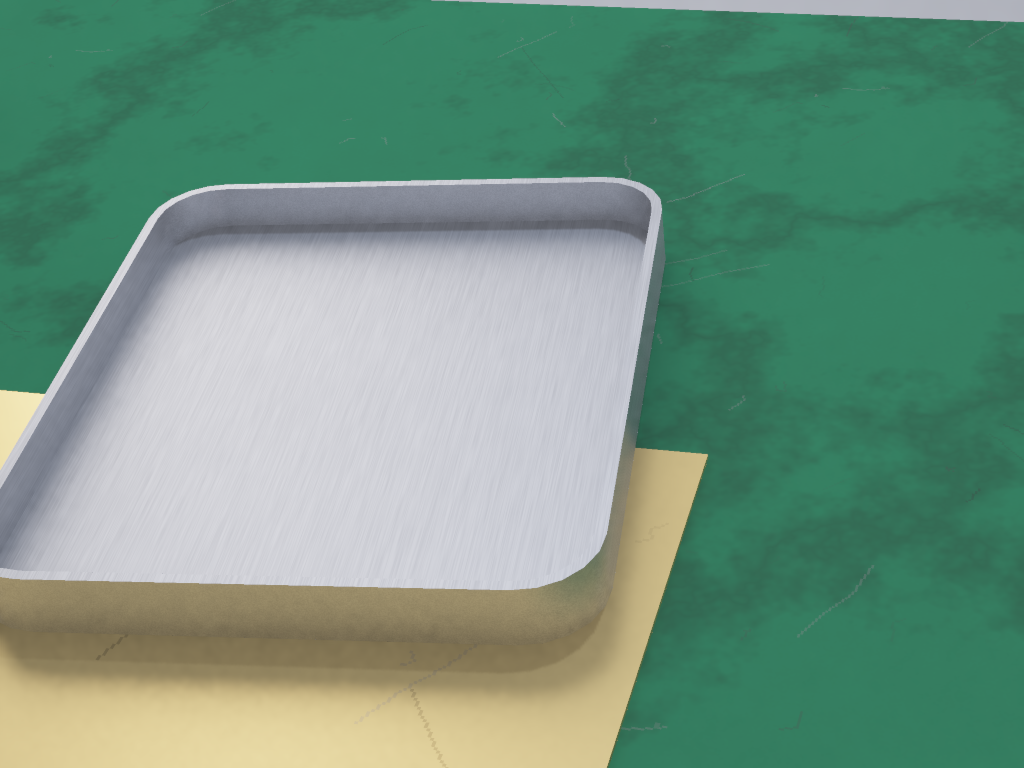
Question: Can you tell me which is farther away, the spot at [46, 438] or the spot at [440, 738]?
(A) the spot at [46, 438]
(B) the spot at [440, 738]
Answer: (A)

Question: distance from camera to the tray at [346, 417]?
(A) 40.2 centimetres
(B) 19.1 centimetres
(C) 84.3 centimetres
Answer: (A)

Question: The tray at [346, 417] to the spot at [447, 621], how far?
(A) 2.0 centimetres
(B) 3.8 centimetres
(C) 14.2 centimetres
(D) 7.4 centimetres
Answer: (D)

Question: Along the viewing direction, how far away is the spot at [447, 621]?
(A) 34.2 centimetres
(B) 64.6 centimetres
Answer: (A)

